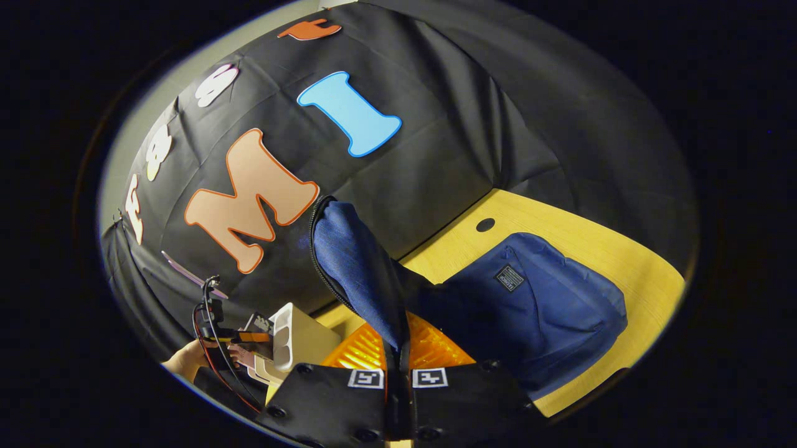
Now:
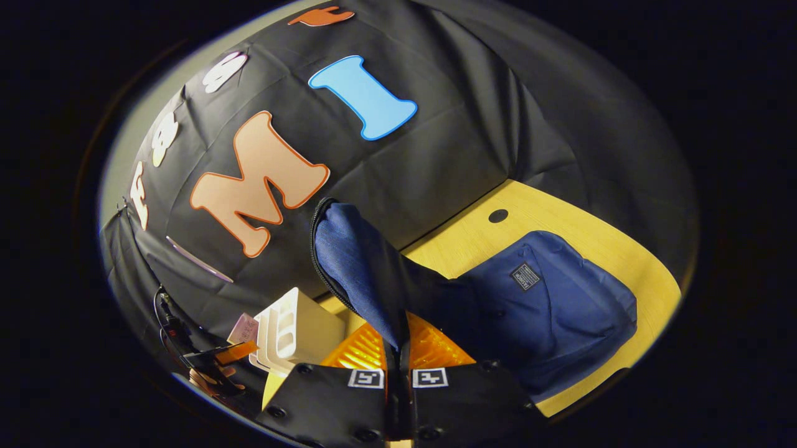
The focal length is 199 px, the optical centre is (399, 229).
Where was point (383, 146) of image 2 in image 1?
[370, 162]
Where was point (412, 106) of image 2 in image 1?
[397, 121]
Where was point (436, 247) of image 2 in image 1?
[426, 259]
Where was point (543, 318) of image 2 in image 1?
[531, 317]
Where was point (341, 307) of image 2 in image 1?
[336, 320]
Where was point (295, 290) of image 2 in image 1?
[290, 305]
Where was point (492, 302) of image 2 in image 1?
[483, 308]
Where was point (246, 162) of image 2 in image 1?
[238, 179]
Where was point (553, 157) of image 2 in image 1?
[537, 163]
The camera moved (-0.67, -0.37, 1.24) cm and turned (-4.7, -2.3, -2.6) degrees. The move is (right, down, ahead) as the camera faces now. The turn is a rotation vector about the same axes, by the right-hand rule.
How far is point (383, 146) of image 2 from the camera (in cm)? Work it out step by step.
Match in image 1: (370, 162)
Lens distortion: too large to triangulate
Depth by eye ~ 43.4 cm
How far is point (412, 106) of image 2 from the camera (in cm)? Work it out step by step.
Match in image 1: (397, 121)
Lens distortion: too large to triangulate
Depth by eye ~ 39.2 cm
